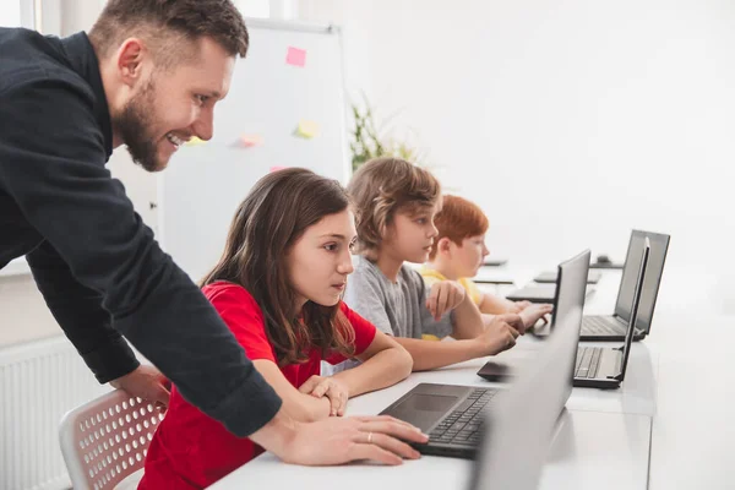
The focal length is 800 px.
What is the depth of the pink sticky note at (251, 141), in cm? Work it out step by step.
Opposite edges: (238, 142), (261, 140)
True size ~ 9.9 cm
Size in pixels = sqrt((261 - 238)**2 + (142 - 140)**2) = 23 px
Depth = focal length * true size / size in pixels = 800 * 9.9 / 23 = 344.3 cm
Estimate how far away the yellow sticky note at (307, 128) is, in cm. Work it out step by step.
Opposite edges: (294, 129), (318, 129)
True size ~ 10.4 cm
Size in pixels = 318 - 294 = 24 px
Depth = focal length * true size / size in pixels = 800 * 10.4 / 24 = 346.7 cm
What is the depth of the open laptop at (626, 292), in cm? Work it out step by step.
Opposite edges: (638, 230), (612, 341)
True size ~ 31.9 cm
Size in pixels = sqrt((638 - 612)**2 + (341 - 230)**2) = 114 px
Depth = focal length * true size / size in pixels = 800 * 31.9 / 114 = 223.9 cm
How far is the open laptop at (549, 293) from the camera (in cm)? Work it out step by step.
Opposite edges: (508, 294), (591, 293)
True size ~ 30.2 cm
Size in pixels = sqrt((591 - 508)**2 + (294 - 293)**2) = 83 px
Depth = focal length * true size / size in pixels = 800 * 30.2 / 83 = 291.1 cm
